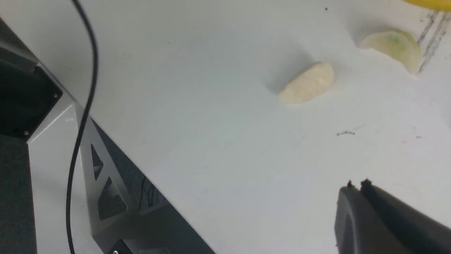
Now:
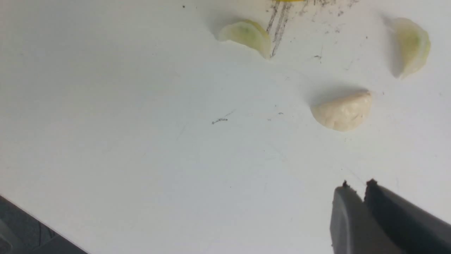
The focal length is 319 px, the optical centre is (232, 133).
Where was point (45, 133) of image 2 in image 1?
[177, 116]
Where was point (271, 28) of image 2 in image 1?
[423, 40]
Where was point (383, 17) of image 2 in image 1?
out of view
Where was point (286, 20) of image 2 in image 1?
[443, 33]
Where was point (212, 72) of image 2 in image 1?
[346, 80]
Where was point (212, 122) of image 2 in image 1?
[336, 133]
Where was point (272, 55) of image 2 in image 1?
[419, 70]
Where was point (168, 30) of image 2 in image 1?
[306, 32]
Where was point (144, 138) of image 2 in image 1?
[264, 136]
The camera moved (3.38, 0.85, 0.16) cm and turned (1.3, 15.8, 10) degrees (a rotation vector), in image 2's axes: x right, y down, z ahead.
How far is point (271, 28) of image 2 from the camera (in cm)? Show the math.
Same point in image 1: (423, 40)
Lens distortion: small
With the camera's turn undone = (423, 40) rotated by (-1.3, -15.8, -10) degrees = (302, 36)
Parallax in x = 302 − 271 = 31 px
Pixels from centre = 302 − 232 = 70 px
Depth = (focal length × move right − pixels from centre × move ahead) / parallax = (319 × 3.38 − 70 × 0.16) / 31 = (1078.22 − 11.2) / 31 = 1067.02 / 31 = 34.4 cm
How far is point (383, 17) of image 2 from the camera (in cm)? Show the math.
Same point in image 1: out of view, so can't triangulate
Estimated depth ≈ 33.5 cm
